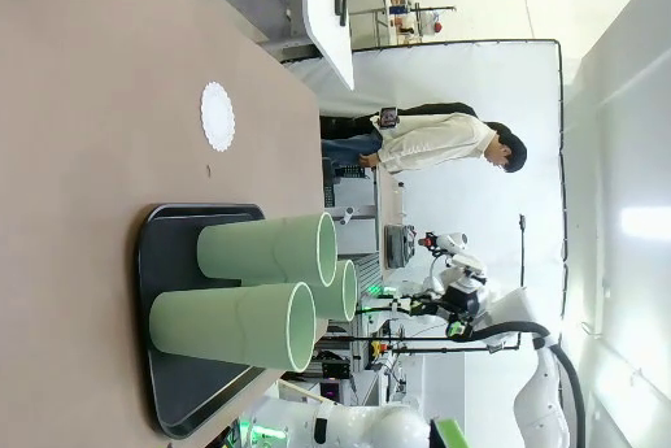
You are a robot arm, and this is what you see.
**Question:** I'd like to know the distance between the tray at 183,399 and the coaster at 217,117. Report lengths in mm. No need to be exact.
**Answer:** 385

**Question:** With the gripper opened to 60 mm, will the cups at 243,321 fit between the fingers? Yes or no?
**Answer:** No

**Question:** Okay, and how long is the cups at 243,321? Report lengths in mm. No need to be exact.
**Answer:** 171

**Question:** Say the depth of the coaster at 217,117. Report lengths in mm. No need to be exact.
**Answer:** 639

